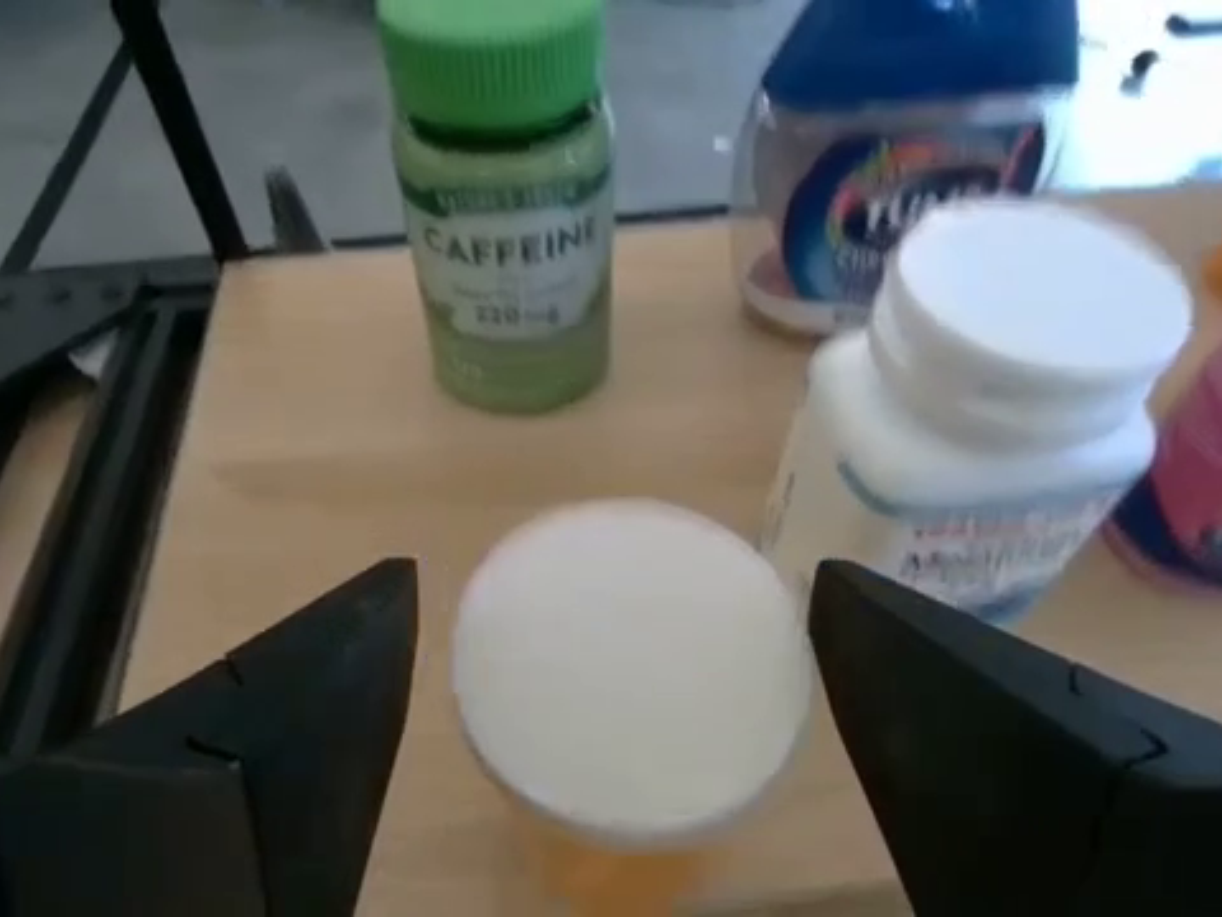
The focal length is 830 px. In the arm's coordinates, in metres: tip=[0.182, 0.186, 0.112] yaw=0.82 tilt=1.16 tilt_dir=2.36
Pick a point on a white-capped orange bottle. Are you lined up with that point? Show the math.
White-capped orange bottle: at (630, 668)
Where the gripper would land if it went straight down: (612, 609)
Gap right in the image ≈ 0.001 m
Gap up in the image ≈ -0.010 m
Image right, in the arm's axes = (cos(yaw), sin(yaw)) = (cos(0.82), sin(0.82)) = (0.682, 0.731)
Image up, in the arm's axes = (-sin(yaw), cos(yaw)) = (-0.731, 0.682)
Move = gap right × image right + gap up × image up = 0.001 × (0.682, 0.731) + (-0.010) × (-0.731, 0.682) = (0.008, -0.006) m
New position = tip + move = (0.182, 0.186) + (0.008, -0.006) = (0.190, 0.180) m
Distance to move = √(0.008² + (-0.006)²) = 0.010 m
Lined up (within 0.02 m)? 0.010 < 0.02, so yes
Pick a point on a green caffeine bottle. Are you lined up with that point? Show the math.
Green caffeine bottle: at (502, 189)
Where the gripper would land if it went straight down: (612, 609)
Gap right in the image ≈ -0.018 m
Gap up in the image ≈ 0.086 m
Image right, in the arm's axes = (cos(yaw), sin(yaw)) = (cos(0.82), sin(0.82)) = (0.682, 0.731)
Image up, in the arm's axes = (-sin(yaw), cos(yaw)) = (-0.731, 0.682)
Move = gap right × image right + gap up × image up = -0.018 × (0.682, 0.731) + 0.086 × (-0.731, 0.682) = (-0.075, 0.045) m
New position = tip + move = (0.182, 0.186) + (-0.075, 0.045) = (0.107, 0.231) m
Distance to move = √((-0.075)² + 0.045²) = 0.087 m
Lined up (within 0.02 m)? 0.087 ≥ 0.02, so no
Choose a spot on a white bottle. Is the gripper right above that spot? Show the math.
White bottle: at (989, 406)
Where the gripper would land if it went straight down: (612, 609)
Gap right in the image ≈ 0.051 m
Gap up in the image ≈ 0.020 m
Image right, in the arm's axes = (cos(yaw), sin(yaw)) = (cos(0.82), sin(0.82)) = (0.682, 0.731)
Image up, in the arm's axes = (-sin(yaw), cos(yaw)) = (-0.731, 0.682)
Move = gap right × image right + gap up × image up = 0.051 × (0.682, 0.731) + 0.020 × (-0.731, 0.682) = (0.020, 0.051) m
New position = tip + move = (0.182, 0.186) + (0.020, 0.051) = (0.202, 0.237) m
Distance to move = √(0.020² + 0.051²) = 0.055 m
Lined up (within 0.02 m)? 0.055 ≥ 0.02, so no
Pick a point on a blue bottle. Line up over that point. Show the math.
Blue bottle: at (907, 154)
Where the gripper would land if it went straight down: (612, 609)
Gap right in the image ≈ 0.070 m
Gap up in the image ≈ 0.111 m
Image right, in the arm's axes = (cos(yaw), sin(yaw)) = (cos(0.82), sin(0.82)) = (0.682, 0.731)
Image up, in the arm's axes = (-sin(yaw), cos(yaw)) = (-0.731, 0.682)
Move = gap right × image right + gap up × image up = 0.070 × (0.682, 0.731) + 0.111 × (-0.731, 0.682) = (-0.033, 0.127) m
New position = tip + move = (0.182, 0.186) + (-0.033, 0.127) = (0.149, 0.313) m
Distance to move = √((-0.033)² + 0.127²) = 0.131 m
Already lined up (within 0.02 m)? 0.131 ≥ 0.02, so no
